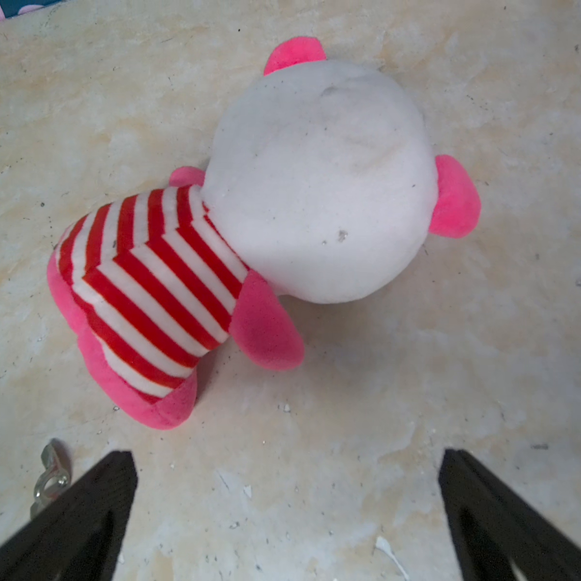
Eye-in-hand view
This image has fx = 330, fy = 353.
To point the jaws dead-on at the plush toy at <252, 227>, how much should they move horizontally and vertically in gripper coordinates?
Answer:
left 1.0 centimetres; up 4.8 centimetres
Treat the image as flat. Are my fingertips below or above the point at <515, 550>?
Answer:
above
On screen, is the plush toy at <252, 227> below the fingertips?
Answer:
no
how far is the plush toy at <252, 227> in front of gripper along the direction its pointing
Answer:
6.6 centimetres
